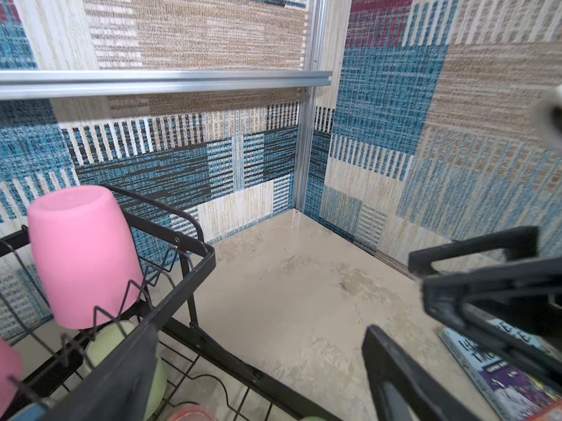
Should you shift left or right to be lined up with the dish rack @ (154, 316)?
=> left
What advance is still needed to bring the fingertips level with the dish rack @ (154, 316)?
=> 4.8 centimetres
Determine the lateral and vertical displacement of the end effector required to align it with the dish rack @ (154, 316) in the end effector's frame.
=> 7.2 centimetres left and 4.7 centimetres down
